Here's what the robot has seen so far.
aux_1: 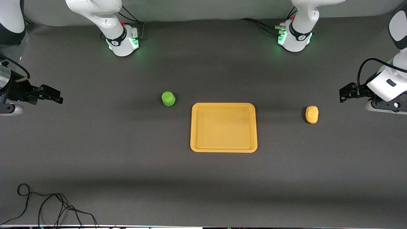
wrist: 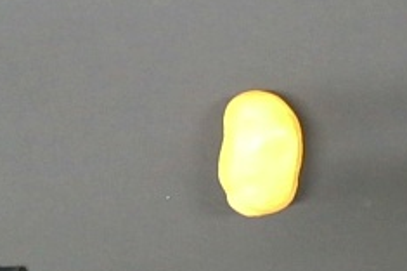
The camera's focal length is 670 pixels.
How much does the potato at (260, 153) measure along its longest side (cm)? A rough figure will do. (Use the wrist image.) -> 9 cm.
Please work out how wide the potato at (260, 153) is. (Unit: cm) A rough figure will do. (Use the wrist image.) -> 6 cm.
